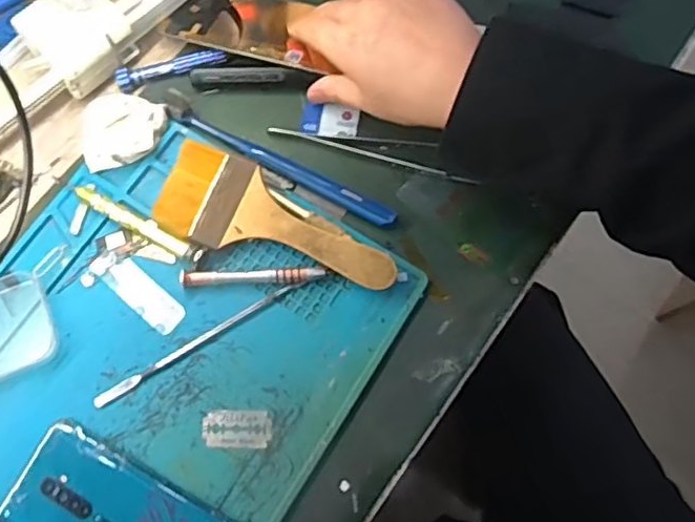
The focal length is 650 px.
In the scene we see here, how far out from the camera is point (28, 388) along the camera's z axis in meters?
0.399

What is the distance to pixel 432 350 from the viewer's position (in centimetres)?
42.1

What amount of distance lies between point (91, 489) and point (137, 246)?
0.155 meters

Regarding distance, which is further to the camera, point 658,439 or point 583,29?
point 658,439

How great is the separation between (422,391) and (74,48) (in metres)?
0.330

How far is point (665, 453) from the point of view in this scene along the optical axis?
120.8cm

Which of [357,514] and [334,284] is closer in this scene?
[357,514]

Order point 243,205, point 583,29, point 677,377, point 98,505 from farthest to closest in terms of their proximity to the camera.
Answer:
point 677,377, point 583,29, point 243,205, point 98,505

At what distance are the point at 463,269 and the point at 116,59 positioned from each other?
288mm

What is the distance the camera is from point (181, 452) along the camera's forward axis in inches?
15.55

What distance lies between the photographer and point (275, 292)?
426 millimetres

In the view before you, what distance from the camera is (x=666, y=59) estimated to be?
48.4 centimetres

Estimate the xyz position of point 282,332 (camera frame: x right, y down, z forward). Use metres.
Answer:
(-0.042, 0.046, 0.420)

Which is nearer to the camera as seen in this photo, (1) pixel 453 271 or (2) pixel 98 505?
(2) pixel 98 505

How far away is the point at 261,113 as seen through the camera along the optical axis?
0.465m

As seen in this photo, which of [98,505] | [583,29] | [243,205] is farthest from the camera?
[583,29]

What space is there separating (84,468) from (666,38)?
492mm

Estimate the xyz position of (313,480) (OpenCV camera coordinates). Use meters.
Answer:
(-0.021, 0.130, 0.395)

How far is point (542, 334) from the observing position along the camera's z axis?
2.360 ft

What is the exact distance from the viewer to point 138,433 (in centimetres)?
39.6

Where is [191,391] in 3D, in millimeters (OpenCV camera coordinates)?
(-99, 82, 406)

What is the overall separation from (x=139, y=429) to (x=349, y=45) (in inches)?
10.59

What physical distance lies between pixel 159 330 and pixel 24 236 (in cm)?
11.8
